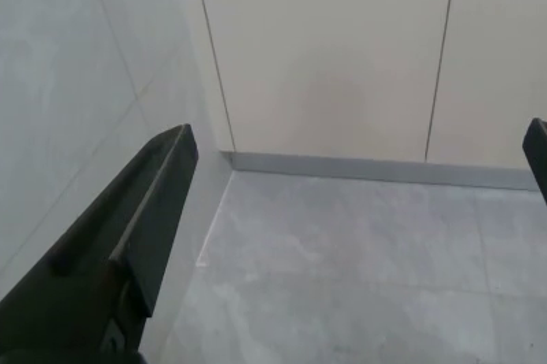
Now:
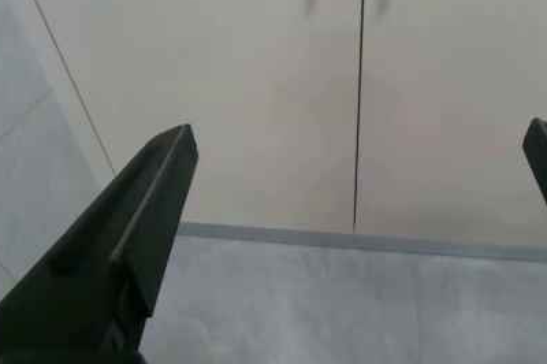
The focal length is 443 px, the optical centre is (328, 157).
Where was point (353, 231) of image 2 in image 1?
[425, 160]
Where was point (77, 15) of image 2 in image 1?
out of view
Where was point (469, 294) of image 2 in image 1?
[523, 218]
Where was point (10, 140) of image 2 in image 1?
[167, 64]
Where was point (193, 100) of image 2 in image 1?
[308, 37]
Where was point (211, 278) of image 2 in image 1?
[298, 205]
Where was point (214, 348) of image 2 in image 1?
[308, 256]
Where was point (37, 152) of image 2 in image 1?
[180, 79]
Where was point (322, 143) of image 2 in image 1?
[410, 75]
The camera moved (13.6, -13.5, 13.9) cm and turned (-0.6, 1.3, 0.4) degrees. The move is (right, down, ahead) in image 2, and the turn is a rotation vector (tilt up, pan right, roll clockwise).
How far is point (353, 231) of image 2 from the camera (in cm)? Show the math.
Same point in image 1: (425, 160)
Lens distortion: small
Without the rotation = (425, 160) rotated by (0.6, -1.3, -0.4) degrees = (415, 155)
Shift in y = 155 − 231 = -76 px
Pixels from centre = 155 − 157 = -2 px
Depth = (focal length × move down − pixels from centre × move ahead) ÷ shift = (443 × (-13.5) − (-2) × 13.9) ÷ (-76) = (-5980.5 − (-27.8)) ÷ (-76) = -5952.7 ÷ (-76) = 78.3 cm
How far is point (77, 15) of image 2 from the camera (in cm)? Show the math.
Same point in image 1: out of view, so can't triangulate
Depth ≈ 55.0 cm
